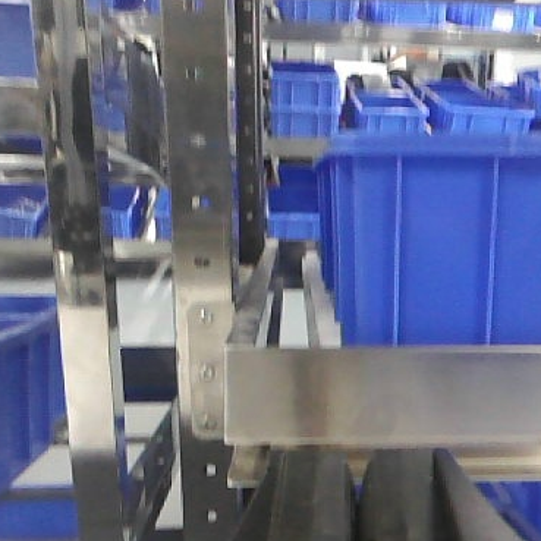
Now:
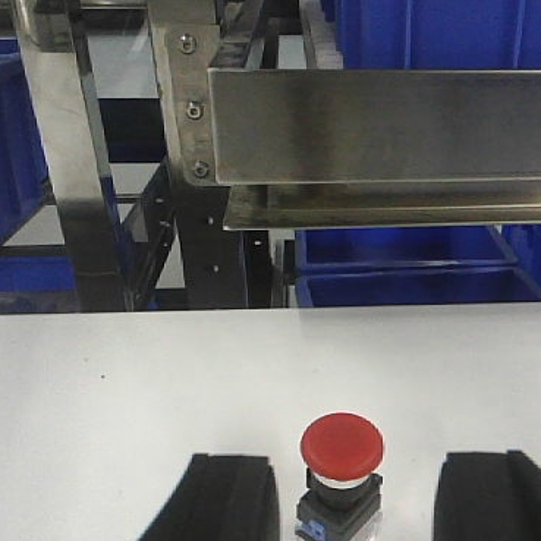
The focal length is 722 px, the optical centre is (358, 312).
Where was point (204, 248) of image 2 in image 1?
[204, 494]
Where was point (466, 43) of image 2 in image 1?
[446, 323]
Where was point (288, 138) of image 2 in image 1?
[290, 402]
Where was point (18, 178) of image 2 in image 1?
[32, 424]
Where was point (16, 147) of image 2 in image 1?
[35, 396]
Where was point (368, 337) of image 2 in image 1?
out of view
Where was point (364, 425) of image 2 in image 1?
out of view
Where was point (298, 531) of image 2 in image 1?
out of view
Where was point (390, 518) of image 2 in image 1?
out of view
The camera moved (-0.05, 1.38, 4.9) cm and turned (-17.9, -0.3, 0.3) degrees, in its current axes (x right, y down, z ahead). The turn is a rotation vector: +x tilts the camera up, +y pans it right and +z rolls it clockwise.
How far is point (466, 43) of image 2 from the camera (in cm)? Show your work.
Match in image 1: (446, 323)
Lens distortion: small
With the camera's turn undone = (446, 323) rotated by (17.9, 0.3, -0.3) degrees = (453, 90)
Disparity in y = 90 - 43 = 47 px
Pixels from centre = 90 - 312 = -222 px
Depth = (focal length · move down - pixels from centre · move ahead) / disparity = (722 · 1.38 - (-222) · 4.9) / 47 = (996.36 - (-1087.8)) / 47 = 2084.16 / 47 = 44.3 cm
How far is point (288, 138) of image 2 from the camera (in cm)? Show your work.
Match in image 1: (290, 402)
Lens distortion: small
With the camera's turn undone = (290, 402) rotated by (17.9, 0.3, -0.3) degrees = (293, 175)
Disparity in y = 175 - 138 = 37 px
Pixels from centre = 175 - 312 = -137 px
Depth = (focal length · move down - pixels from centre · move ahead) / disparity = (722 · 1.38 - (-137) · 4.9) / 37 = (996.36 - (-671.3)) / 37 = 1667.66 / 37 = 45.1 cm
